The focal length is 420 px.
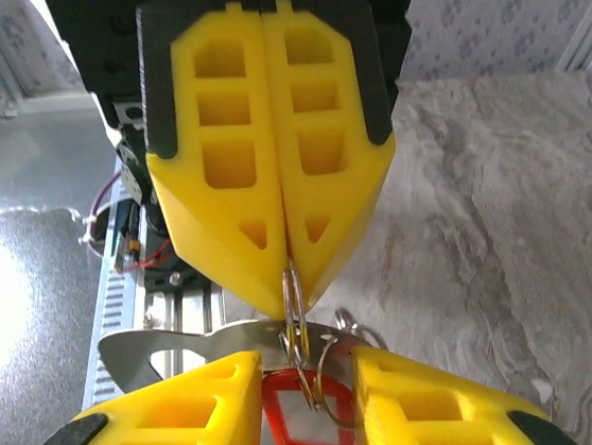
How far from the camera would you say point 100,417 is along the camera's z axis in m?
0.065

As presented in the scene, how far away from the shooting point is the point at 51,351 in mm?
406

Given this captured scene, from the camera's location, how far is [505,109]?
679 mm

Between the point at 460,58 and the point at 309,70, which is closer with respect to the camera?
the point at 309,70

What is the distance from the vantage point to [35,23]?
1.964 feet

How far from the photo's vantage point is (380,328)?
1.403ft

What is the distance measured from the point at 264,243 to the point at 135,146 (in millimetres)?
319

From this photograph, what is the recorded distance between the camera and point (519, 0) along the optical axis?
2.309ft

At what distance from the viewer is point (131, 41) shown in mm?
113

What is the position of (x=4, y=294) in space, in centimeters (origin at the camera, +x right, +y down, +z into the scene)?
(-30.8, 7.6, 44.1)

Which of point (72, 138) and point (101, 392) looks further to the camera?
point (72, 138)

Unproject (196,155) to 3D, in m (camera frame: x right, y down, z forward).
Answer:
(-0.019, -0.013, 0.081)

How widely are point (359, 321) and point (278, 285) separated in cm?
37.2

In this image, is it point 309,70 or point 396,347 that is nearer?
point 309,70

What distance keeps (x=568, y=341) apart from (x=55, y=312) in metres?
0.531

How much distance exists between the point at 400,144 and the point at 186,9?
1.830ft

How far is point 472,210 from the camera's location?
0.533m

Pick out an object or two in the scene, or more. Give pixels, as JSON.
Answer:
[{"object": "keyring", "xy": [294, 311]}]
